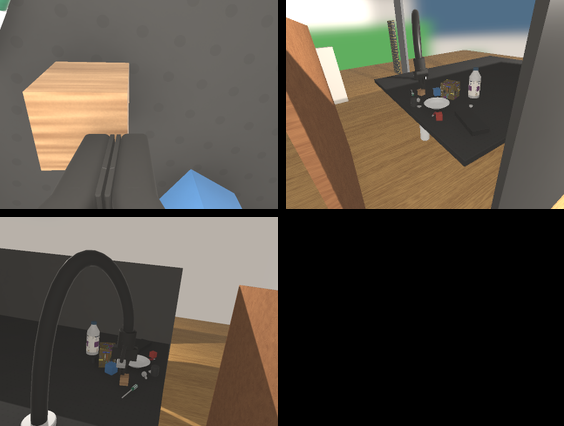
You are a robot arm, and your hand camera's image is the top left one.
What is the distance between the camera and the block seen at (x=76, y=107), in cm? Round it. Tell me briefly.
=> Roughly 8cm.
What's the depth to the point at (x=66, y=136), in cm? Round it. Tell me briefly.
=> Its depth is about 8cm.
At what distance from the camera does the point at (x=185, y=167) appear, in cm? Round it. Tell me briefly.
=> The point at (x=185, y=167) sits about 14cm away.
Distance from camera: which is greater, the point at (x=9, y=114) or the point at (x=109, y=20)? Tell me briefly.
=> the point at (x=9, y=114)
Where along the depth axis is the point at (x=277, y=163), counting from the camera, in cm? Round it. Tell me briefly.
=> About 14cm.
